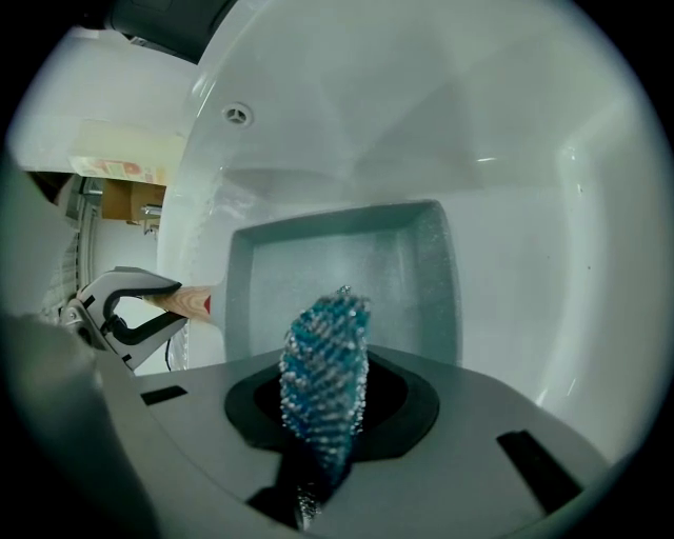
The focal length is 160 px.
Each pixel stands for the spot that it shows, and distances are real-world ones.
- Distance (the spot at x=329, y=145, the spot at x=384, y=180): 59 millimeters
- depth of the spot at x=251, y=263: 168 millimeters
- dist the spot at x=335, y=155 to the spot at x=450, y=212: 111 millimeters
- distance from the spot at x=407, y=276 to the spot at x=444, y=200: 69 millimeters
- the spot at x=384, y=180 minus the spot at x=444, y=200 depth: 29 millimeters
- the spot at x=329, y=145 distance from lens: 121 millimeters
- farther from lens, the spot at x=335, y=155 or the spot at x=450, y=212: The spot at x=335, y=155
- distance camera to the spot at x=407, y=276: 130 millimeters
